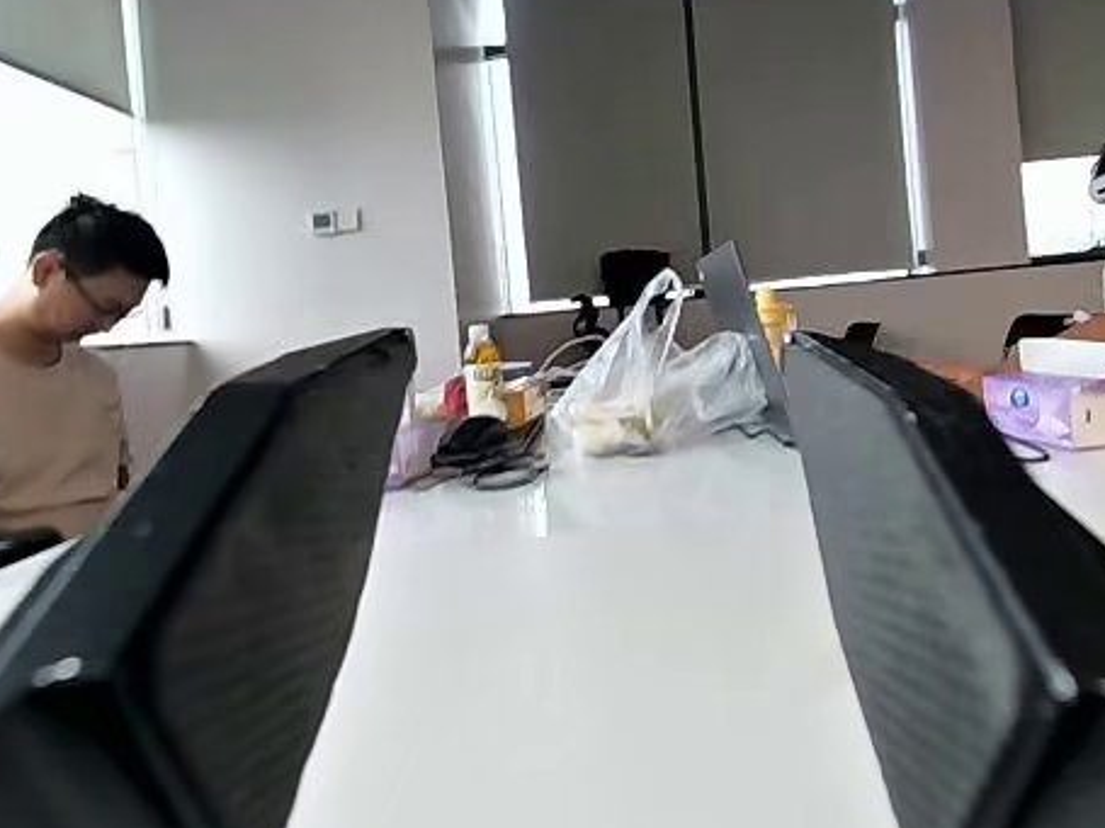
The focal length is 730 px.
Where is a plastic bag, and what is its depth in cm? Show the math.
Position in the image: (649, 394)
Endpoints: (600, 350), (708, 433)
Size in the image = sqrt((708 - 600)**2 + (433 - 350)**2) = 136 px
Physical size ~ 17.2 cm
Distance from the camera = focal length * physical size / size in the image = 730 * 17.2 / 136 = 92.3 cm
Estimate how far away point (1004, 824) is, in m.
0.053
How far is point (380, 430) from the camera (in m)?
0.091
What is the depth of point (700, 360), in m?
0.931
